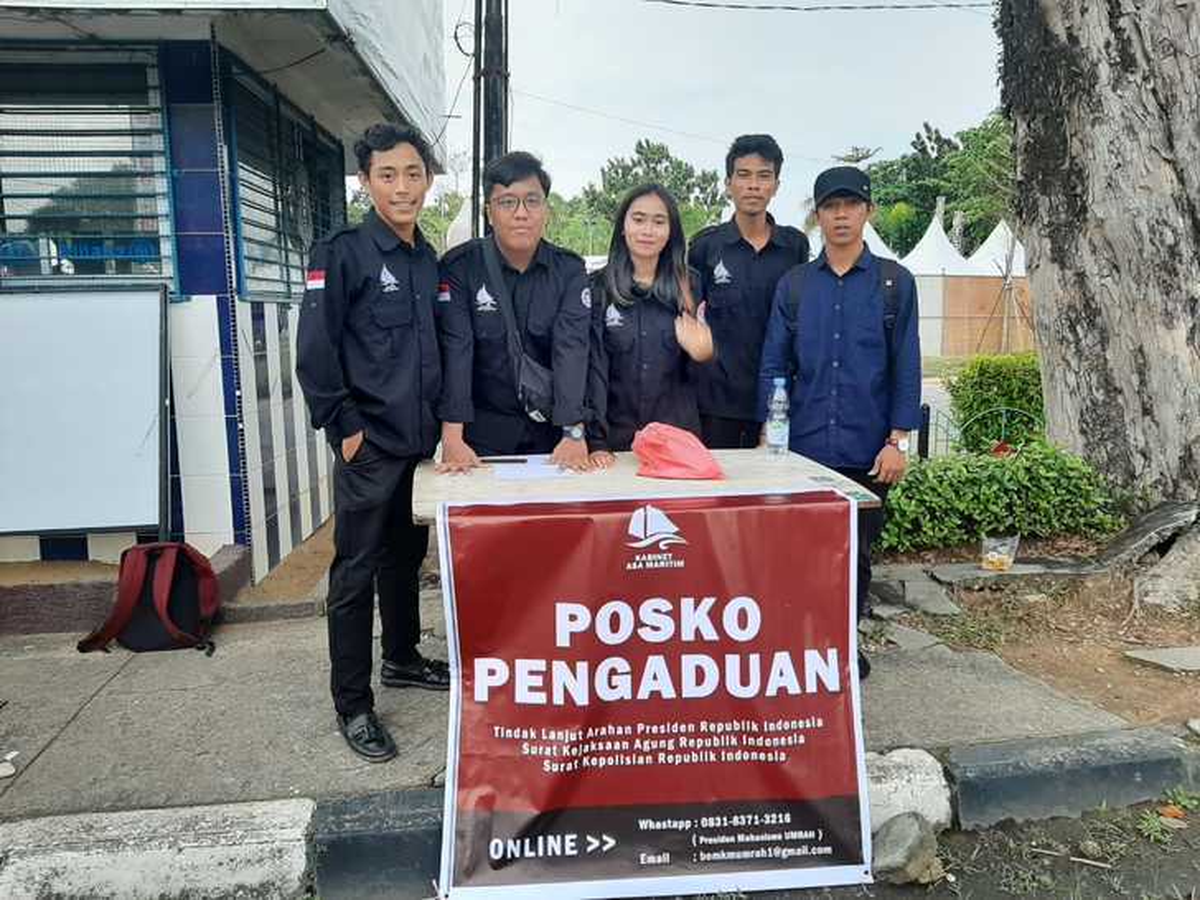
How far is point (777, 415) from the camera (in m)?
3.39
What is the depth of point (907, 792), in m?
2.97
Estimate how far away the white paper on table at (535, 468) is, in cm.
309.0
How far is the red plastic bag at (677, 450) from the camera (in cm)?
298.2
